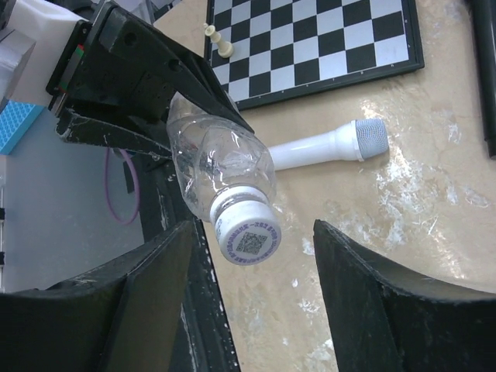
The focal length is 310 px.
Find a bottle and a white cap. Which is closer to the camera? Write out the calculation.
Bottle: pixel (225, 167), depth ≈ 16.6 cm
White cap: pixel (246, 226), depth ≈ 13.3 cm
Depths: 13.3 < 16.6
Answer: white cap
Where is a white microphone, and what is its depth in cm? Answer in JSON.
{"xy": [359, 139], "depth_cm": 33.6}
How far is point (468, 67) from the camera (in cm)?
34.6
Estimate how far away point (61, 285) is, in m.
0.073
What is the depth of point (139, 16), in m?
0.641
